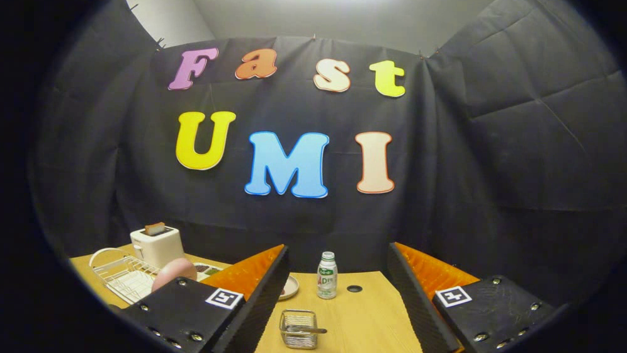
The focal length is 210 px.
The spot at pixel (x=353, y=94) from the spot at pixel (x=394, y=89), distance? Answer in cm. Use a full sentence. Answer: A string stretched from the spot at pixel (x=353, y=94) to the spot at pixel (x=394, y=89) would measure 21.8 cm.
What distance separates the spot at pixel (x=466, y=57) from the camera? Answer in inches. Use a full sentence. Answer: From the viewpoint of this photo, the spot at pixel (x=466, y=57) is 22.6 in away.
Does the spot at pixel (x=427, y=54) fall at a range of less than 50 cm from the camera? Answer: nope
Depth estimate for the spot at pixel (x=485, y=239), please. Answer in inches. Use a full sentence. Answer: The range from the camera to the spot at pixel (x=485, y=239) is 19.7 in.
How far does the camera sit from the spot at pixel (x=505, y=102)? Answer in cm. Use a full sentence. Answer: From the lens, the spot at pixel (x=505, y=102) is about 42.8 cm away.
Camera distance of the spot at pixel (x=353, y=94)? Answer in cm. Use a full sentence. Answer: In this image, the depth of the spot at pixel (x=353, y=94) is roughly 86.9 cm.
